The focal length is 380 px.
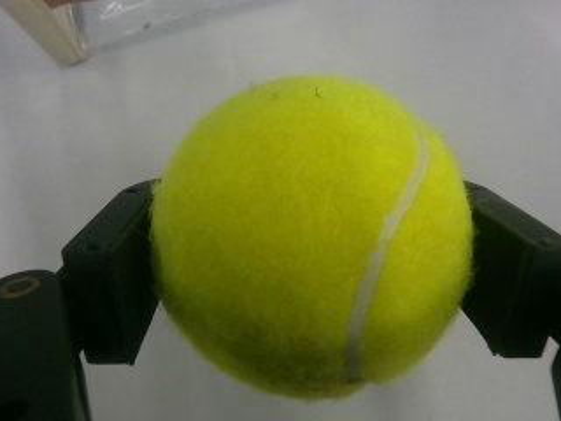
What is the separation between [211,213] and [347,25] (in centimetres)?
10.9

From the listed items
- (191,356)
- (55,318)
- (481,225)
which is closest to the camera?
(55,318)

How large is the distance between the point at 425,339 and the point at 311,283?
26 mm

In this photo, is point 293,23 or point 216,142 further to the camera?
point 293,23

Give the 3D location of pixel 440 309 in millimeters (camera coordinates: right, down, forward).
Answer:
(29, 18, 69)

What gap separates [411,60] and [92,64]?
11.9 centimetres

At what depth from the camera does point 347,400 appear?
0.14 metres

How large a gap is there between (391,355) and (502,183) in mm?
103

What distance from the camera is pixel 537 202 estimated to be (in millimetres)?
141

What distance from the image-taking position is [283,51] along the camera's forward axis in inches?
5.56

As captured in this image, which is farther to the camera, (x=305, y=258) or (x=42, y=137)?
(x=42, y=137)

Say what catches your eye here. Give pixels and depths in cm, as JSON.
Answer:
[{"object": "tennis ball", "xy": [311, 235], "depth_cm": 6.2}]

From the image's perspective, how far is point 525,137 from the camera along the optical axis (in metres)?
0.14

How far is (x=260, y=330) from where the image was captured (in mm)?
63

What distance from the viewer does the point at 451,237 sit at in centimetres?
7.0

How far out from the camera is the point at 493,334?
8.2 centimetres

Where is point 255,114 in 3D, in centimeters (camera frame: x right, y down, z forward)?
(-0.5, -1.8, 7.1)

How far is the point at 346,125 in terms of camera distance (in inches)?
2.68
